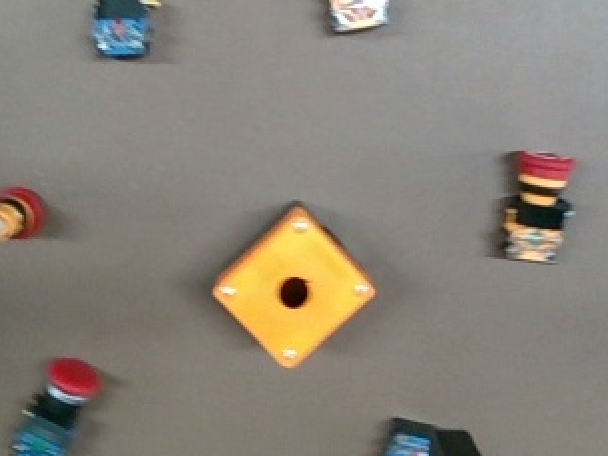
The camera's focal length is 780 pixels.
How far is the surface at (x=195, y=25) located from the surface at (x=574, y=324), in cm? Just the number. 35.1
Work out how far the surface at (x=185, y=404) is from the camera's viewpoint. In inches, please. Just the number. 23.2
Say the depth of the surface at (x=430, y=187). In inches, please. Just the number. 22.1
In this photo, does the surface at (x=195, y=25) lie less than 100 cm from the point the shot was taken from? yes
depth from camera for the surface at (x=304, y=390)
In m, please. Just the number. 0.591
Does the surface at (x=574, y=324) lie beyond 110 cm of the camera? no
